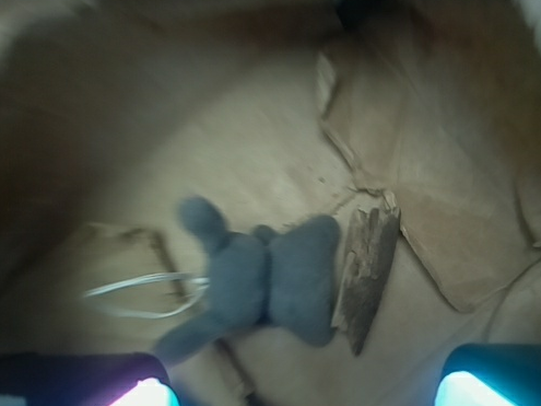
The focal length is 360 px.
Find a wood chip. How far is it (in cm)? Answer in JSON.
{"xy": [365, 270], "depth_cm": 16.4}
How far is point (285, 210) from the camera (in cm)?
17.5
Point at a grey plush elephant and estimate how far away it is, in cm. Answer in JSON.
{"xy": [257, 282], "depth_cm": 14.4}
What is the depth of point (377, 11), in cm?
16.8
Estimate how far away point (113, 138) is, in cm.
16.4
